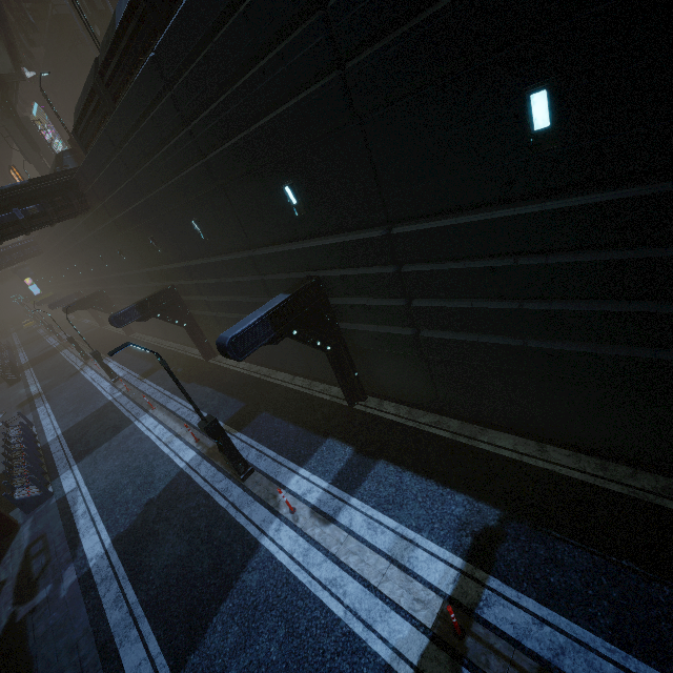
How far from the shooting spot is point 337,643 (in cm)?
647

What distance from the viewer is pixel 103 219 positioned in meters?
20.0

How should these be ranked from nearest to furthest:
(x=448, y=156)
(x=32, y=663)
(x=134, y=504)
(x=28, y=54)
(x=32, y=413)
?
(x=448, y=156)
(x=32, y=663)
(x=134, y=504)
(x=32, y=413)
(x=28, y=54)

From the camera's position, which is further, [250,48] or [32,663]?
[32,663]

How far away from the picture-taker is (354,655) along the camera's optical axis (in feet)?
20.4

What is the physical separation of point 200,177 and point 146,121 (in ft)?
8.91

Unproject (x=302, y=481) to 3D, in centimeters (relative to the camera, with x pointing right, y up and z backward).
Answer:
(-103, -435, -1013)

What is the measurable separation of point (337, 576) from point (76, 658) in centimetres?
661

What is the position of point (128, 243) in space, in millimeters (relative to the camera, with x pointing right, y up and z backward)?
(-12488, 5596, -20234)

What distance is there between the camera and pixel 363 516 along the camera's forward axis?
27.8 ft

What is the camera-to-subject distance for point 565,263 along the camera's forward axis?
5.80 metres

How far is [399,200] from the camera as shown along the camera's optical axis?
7.36 metres

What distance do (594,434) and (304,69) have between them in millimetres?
10006

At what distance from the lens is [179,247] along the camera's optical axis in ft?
52.6

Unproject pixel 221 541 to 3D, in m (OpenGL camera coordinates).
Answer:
(-3.20, -5.68, -9.34)

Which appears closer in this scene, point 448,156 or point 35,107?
point 448,156

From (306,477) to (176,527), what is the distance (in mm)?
4317

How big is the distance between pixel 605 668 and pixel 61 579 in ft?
44.5

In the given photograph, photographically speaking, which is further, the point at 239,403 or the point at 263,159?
the point at 239,403

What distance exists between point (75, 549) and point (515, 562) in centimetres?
1313

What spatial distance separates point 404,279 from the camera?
822cm

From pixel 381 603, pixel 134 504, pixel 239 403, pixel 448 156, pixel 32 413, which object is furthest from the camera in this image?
pixel 32 413

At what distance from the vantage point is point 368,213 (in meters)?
8.06
